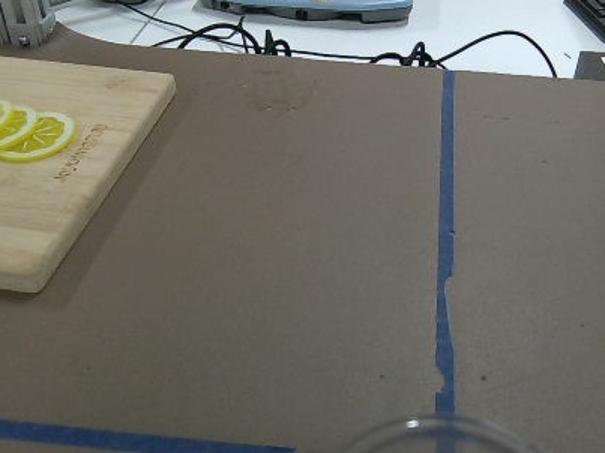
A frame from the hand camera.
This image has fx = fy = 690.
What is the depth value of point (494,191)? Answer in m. It's 0.491 m away.
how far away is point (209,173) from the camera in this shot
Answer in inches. Its depth is about 20.2 in.
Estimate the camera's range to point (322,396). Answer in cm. It's 36.7 cm away.
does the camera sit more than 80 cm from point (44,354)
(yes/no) No
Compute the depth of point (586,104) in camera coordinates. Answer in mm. Approximately 578 mm.
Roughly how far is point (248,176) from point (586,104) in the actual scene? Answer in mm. My estimate is 301 mm.
